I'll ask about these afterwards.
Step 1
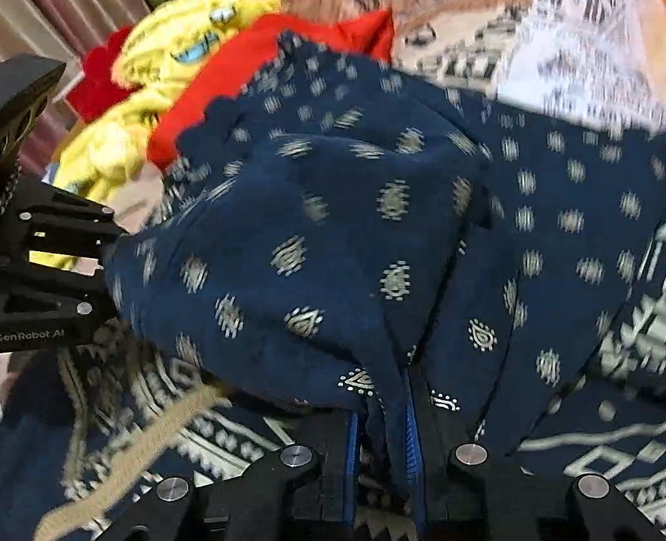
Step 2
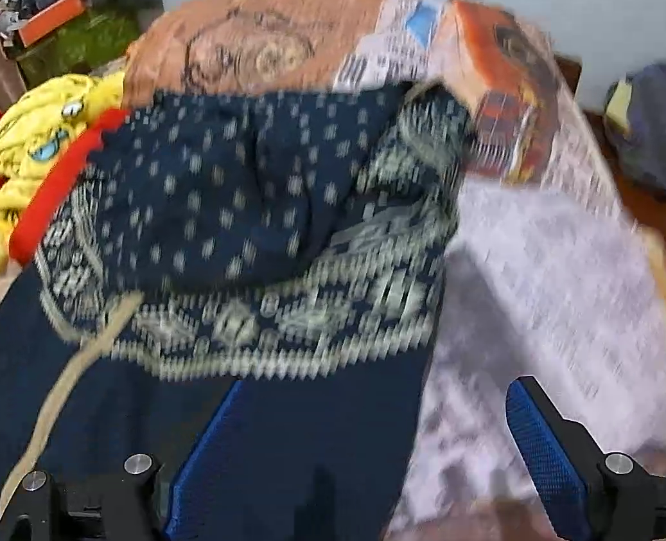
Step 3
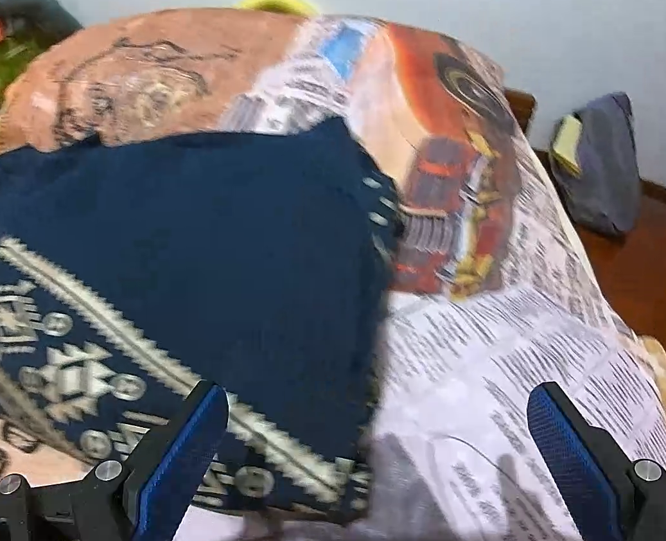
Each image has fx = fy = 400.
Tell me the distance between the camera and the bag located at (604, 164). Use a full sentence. The image puts the bag located at (604, 164) at a depth of 97.8 cm.
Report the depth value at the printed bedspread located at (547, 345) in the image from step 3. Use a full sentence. Along the camera's viewing axis, the printed bedspread located at (547, 345) in the image from step 3 is 20.1 cm out.
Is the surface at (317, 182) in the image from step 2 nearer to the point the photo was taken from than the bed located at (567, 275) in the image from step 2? no
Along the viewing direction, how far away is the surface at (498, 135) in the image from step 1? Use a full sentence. The distance between the lens and the surface at (498, 135) in the image from step 1 is 18.8 cm.
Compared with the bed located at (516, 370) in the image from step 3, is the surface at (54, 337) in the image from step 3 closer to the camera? yes
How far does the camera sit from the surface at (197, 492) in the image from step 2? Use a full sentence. From the look of it, the surface at (197, 492) in the image from step 2 is 7.2 cm from the camera.
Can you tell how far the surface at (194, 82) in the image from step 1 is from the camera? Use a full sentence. The distance from the camera to the surface at (194, 82) in the image from step 1 is 40.5 cm.
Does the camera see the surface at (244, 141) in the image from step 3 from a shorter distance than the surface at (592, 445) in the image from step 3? no
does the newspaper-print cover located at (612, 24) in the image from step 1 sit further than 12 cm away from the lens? yes
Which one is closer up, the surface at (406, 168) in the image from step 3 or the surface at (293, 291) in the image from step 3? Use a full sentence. Of the two, the surface at (406, 168) in the image from step 3 and the surface at (293, 291) in the image from step 3, the one nearest the camera is the surface at (293, 291) in the image from step 3.
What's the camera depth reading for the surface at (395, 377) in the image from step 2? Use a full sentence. The surface at (395, 377) in the image from step 2 appears at a camera distance of 20.6 cm.
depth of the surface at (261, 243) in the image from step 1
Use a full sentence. Relative to the camera, the surface at (261, 243) in the image from step 1 sits at a depth of 13.4 cm.
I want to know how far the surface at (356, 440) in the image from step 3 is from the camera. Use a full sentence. Measured from the camera, the surface at (356, 440) in the image from step 3 is 14.2 cm away.
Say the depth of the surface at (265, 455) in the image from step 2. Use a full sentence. The distance from the camera to the surface at (265, 455) in the image from step 2 is 18.0 cm.
